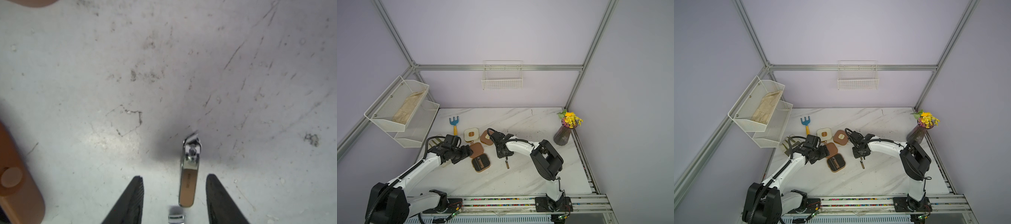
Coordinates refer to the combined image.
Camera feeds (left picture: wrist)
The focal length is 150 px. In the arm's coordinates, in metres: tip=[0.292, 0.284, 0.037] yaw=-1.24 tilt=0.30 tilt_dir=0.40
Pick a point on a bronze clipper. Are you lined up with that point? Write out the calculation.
Bronze clipper: pixel (187, 175)
Going straight down, the gripper lands at: (175, 163)
Error right in the image ≈ 0.009 m
Error up in the image ≈ -0.004 m
Image right, in the arm's axes = (cos(yaw), sin(yaw)) = (cos(-1.24), sin(-1.24)) = (0.325, -0.946)
Image up, in the arm's axes = (-sin(yaw), cos(yaw)) = (0.946, 0.325)
Move = error right × image right + error up × image up = 0.009 × (0.325, -0.946) + (-0.004) × (0.946, 0.325) = (-0.001, -0.010) m
New position = tip + move = (0.292, 0.284) + (-0.001, -0.010) = (0.291, 0.274) m
Length of the move = √((-0.001)² + (-0.010)²) = 0.010 m
Lined up (within 0.02 m)? 0.010 < 0.02, so yes
